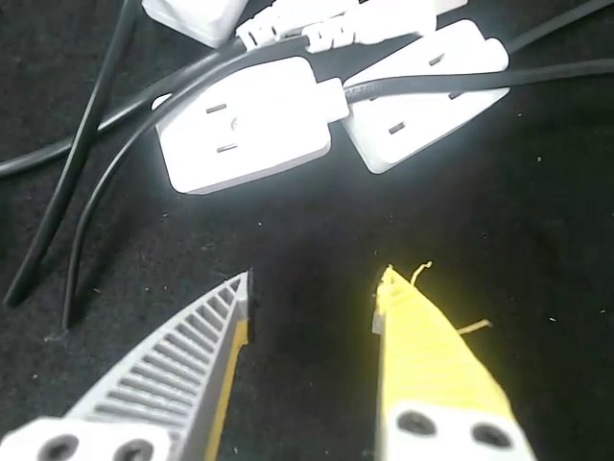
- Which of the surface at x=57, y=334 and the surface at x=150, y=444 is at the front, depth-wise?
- The surface at x=150, y=444.
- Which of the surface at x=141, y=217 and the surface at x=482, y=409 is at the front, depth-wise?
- The surface at x=482, y=409.
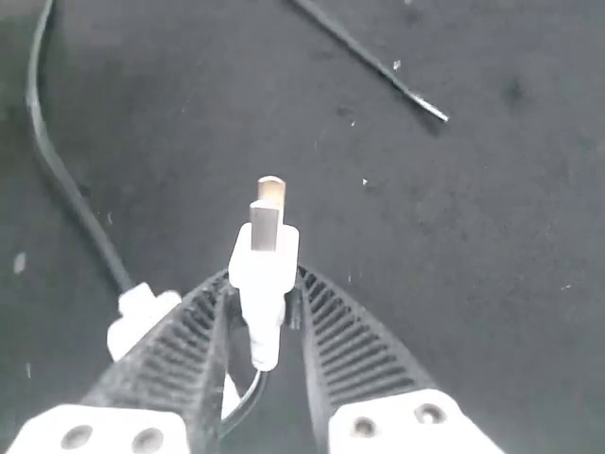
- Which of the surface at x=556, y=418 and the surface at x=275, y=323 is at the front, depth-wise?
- The surface at x=275, y=323.
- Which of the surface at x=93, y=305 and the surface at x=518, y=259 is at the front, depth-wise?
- The surface at x=93, y=305.
